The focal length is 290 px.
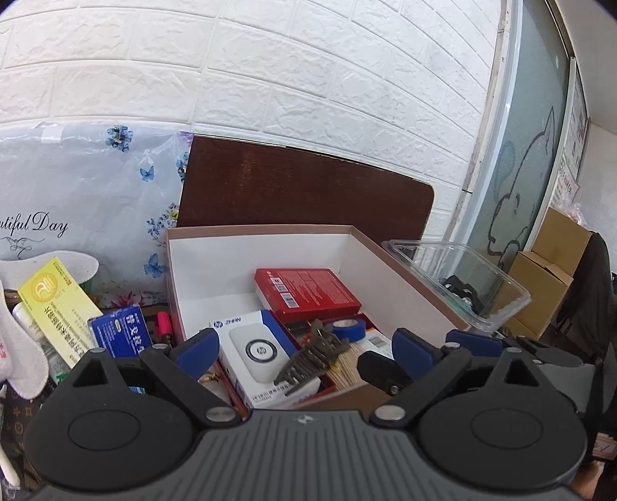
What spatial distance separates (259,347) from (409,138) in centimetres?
48.0

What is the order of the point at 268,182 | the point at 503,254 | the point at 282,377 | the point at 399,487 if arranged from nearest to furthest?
1. the point at 399,487
2. the point at 282,377
3. the point at 268,182
4. the point at 503,254

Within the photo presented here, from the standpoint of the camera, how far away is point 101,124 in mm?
245

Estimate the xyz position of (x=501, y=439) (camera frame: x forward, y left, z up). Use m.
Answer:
(0.041, -0.042, -0.038)

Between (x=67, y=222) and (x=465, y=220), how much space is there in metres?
0.883

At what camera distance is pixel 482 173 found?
2.154 feet

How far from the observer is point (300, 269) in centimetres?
45.6

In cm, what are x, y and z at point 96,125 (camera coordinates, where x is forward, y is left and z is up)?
(24.1, 24.1, 15.8)

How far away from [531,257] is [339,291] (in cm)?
120.9

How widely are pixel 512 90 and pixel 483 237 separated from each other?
1.683 ft

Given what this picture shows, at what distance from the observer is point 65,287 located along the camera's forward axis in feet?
0.718

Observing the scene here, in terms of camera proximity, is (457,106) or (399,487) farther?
(457,106)

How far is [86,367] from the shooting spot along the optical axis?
0.230 ft

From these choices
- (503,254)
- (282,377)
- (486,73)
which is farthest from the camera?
(503,254)

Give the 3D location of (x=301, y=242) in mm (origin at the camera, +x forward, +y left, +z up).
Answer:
(441, 4, 28)

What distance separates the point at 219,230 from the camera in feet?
1.192

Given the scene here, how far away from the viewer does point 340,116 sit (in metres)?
0.419

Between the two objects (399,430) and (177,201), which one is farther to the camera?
(177,201)

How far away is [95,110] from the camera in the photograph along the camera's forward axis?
0.798 ft

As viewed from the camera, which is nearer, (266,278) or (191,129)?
(191,129)

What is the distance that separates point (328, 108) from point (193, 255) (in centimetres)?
29.8

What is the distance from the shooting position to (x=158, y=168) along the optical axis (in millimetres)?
297

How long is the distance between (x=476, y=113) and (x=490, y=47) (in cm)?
22.5
